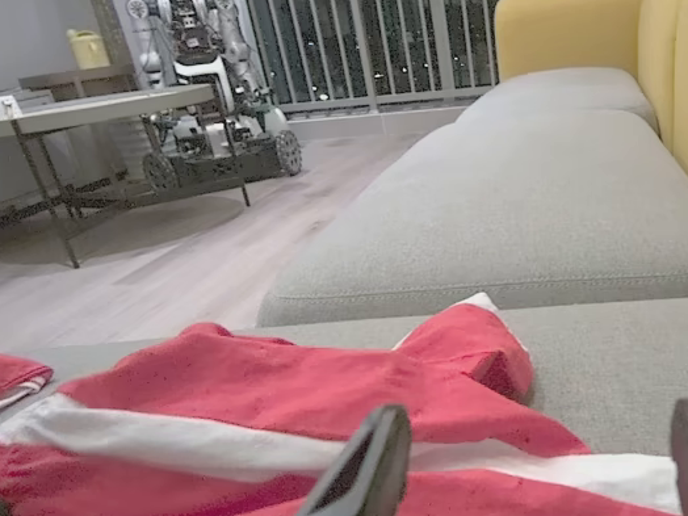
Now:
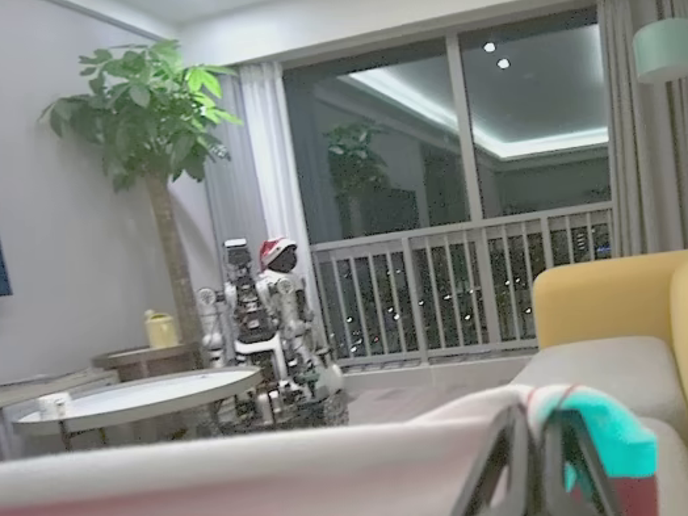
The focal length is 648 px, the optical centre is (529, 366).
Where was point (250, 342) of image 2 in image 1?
[190, 63]
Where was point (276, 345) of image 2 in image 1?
[219, 69]
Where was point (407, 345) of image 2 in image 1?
[354, 91]
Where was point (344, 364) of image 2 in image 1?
[287, 109]
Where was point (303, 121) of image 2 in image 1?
out of view
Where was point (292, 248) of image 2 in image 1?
out of view
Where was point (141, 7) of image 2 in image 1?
out of view
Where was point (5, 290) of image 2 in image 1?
out of view
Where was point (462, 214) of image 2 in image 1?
out of view
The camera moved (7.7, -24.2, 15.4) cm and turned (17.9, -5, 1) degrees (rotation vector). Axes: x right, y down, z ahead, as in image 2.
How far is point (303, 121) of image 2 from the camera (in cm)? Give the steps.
In image 1: out of view, so can't triangulate
Estimated depth ≈ 431.3 cm
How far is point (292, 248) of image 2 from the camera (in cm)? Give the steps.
In image 1: out of view, so can't triangulate
Estimated depth ≈ 366.7 cm
